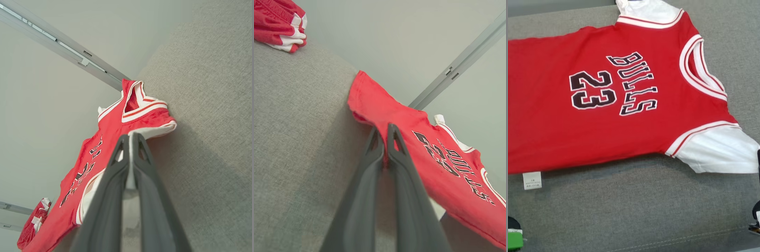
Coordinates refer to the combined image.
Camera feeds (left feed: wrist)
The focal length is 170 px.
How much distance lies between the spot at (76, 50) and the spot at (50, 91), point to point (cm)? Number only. 20.8
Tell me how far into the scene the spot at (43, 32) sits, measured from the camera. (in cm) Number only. 63.5
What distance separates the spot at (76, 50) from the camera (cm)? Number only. 68.3
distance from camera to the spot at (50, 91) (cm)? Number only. 74.2
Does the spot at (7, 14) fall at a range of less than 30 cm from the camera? no
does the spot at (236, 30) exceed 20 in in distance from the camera no
